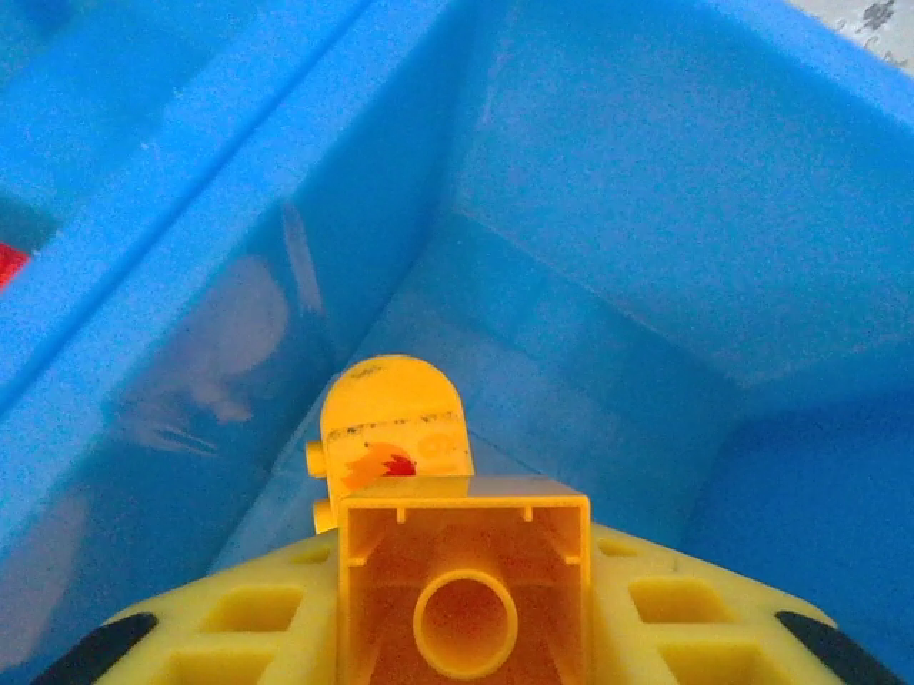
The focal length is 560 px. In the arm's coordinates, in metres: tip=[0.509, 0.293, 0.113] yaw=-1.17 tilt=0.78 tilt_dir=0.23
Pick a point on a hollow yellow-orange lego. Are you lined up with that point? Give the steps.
Hollow yellow-orange lego: at (464, 621)
Where the gripper would land, going straight down: (465, 554)
Gap right in the image ≈ -0.003 m
Gap up in the image ≈ -0.009 m
Image right, in the arm's axes = (cos(yaw), sin(yaw)) = (cos(-1.17), sin(-1.17)) = (0.390, -0.921)
Image up, in the arm's axes = (-sin(yaw), cos(yaw)) = (0.921, 0.390)
Move = gap right · image right + gap up · image up = -0.003 · (0.390, -0.921) + (-0.009) · (0.921, 0.390) = (-0.009, -0.001) m
New position = tip + move = (0.509, 0.293) + (-0.009, -0.001) = (0.500, 0.292) m
Length of the move = √((-0.009)² + (-0.001)²) = 0.009 m
Lined up (within 0.02 m)? 0.009 < 0.02, so yes
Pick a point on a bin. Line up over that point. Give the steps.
Bin: at (643, 214)
Where the gripper would land, going straight down: (465, 554)
Gap right in the image ≈ 0.059 m
Gap up in the image ≈ 0.087 m
Image right, in the arm's axes = (cos(yaw), sin(yaw)) = (cos(-1.17), sin(-1.17)) = (0.390, -0.921)
Image up, in the arm's axes = (-sin(yaw), cos(yaw)) = (0.921, 0.390)
Move = gap right · image right + gap up · image up = 0.059 · (0.390, -0.921) + 0.087 · (0.921, 0.390) = (0.103, -0.020) m
New position = tip + move = (0.509, 0.293) + (0.103, -0.020) = (0.612, 0.273) m
Length of the move = √(0.103² + (-0.020)²) = 0.105 m
Lined up to begin with (within 0.02 m)? 0.105 ≥ 0.02, so no
